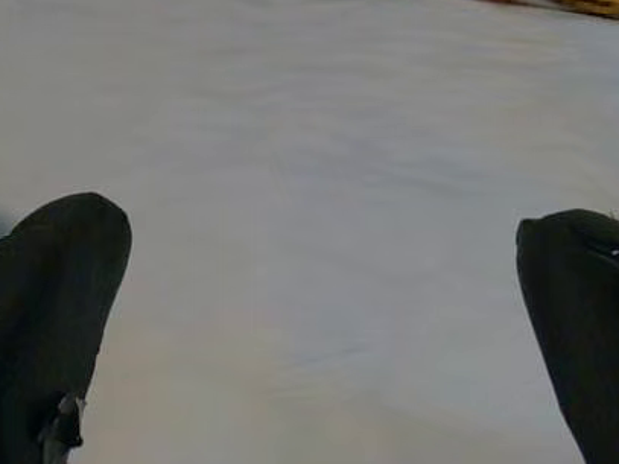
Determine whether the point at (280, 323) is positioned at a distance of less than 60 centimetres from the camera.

yes

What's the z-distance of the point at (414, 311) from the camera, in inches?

15.9 inches

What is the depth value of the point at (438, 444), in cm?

34.0 centimetres

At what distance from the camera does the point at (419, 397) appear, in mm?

359 millimetres

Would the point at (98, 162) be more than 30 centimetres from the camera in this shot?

yes

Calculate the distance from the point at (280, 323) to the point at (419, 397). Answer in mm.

93 millimetres

